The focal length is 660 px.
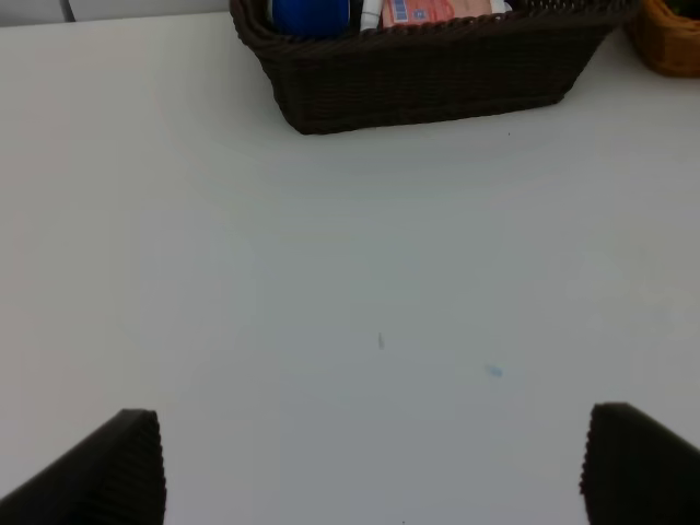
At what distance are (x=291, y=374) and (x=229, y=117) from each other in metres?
0.24

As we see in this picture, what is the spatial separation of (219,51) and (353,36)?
202 mm

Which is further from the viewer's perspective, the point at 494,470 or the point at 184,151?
the point at 184,151

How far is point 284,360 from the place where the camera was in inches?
15.41

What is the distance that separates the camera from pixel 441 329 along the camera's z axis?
0.41m

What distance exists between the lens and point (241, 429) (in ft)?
1.19

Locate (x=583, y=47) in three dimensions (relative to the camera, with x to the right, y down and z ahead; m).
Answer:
(0.166, -0.149, 0.476)

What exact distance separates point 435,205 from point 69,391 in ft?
0.87

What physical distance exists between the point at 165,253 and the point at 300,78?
14.9 centimetres

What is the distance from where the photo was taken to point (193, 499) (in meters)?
0.34

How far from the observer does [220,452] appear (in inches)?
14.01

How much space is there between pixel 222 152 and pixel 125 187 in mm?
75

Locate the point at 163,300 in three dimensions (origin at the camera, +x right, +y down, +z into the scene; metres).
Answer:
(-0.116, 0.026, 0.419)

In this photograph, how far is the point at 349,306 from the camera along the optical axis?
1.365ft

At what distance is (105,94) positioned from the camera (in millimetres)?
545

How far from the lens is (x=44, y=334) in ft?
1.32

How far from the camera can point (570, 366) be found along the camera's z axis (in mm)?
389

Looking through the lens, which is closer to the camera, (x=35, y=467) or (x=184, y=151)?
(x=35, y=467)

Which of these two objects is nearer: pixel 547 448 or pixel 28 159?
pixel 547 448

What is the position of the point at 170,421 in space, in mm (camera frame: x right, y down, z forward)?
(-98, 90, 367)

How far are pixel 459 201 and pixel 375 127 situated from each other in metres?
0.10
